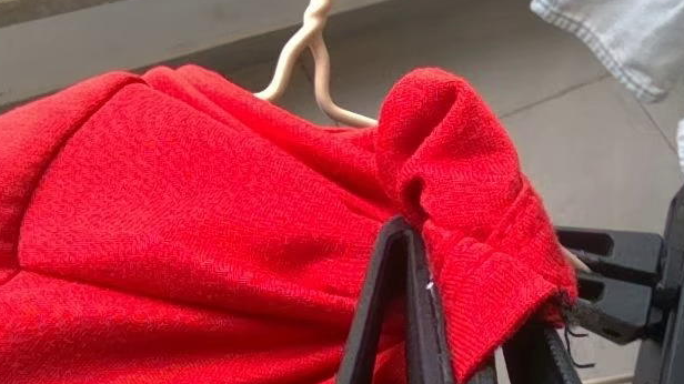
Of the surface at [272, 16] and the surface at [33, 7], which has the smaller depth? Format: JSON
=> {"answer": "surface at [33, 7]"}
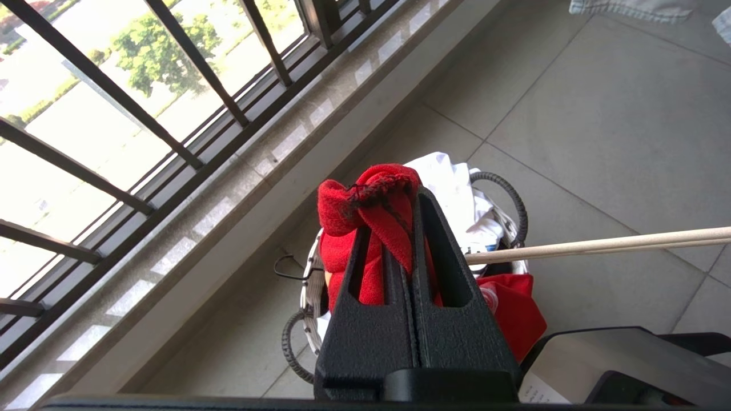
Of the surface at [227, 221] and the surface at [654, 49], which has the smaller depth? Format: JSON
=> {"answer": "surface at [227, 221]"}
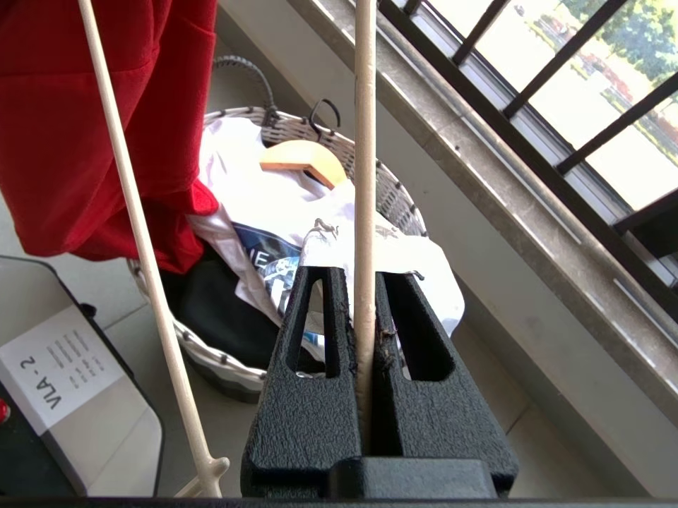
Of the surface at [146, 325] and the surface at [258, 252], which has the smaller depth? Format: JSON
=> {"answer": "surface at [258, 252]"}
